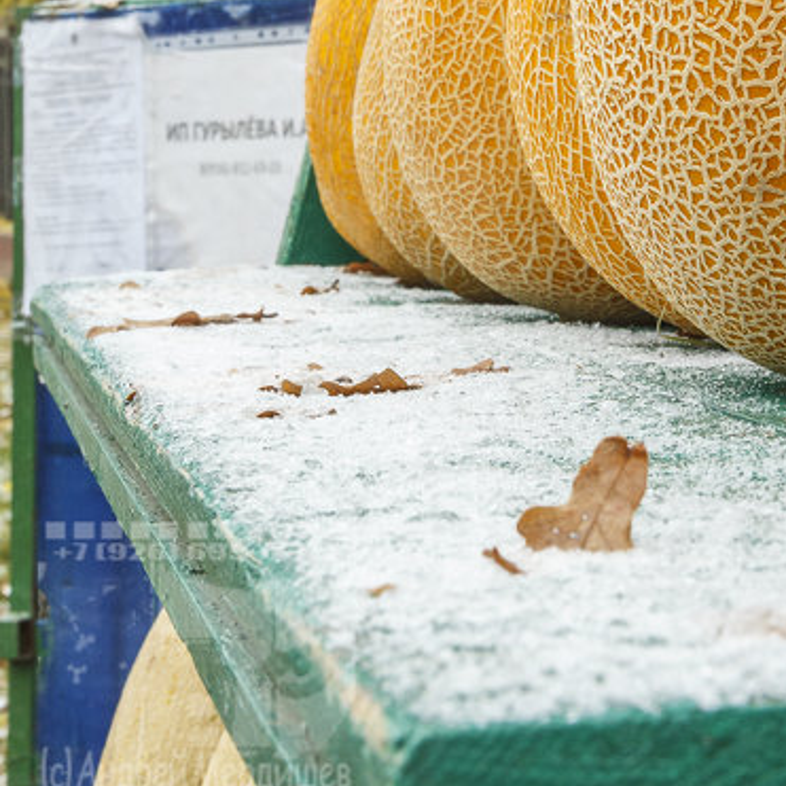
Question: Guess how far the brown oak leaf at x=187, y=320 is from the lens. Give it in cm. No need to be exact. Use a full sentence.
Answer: In camera coordinates, the brown oak leaf at x=187, y=320 has a depth of 127 cm.

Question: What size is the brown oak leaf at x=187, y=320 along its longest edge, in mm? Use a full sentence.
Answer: Lengthwise, the brown oak leaf at x=187, y=320 comes in at around 94 mm.

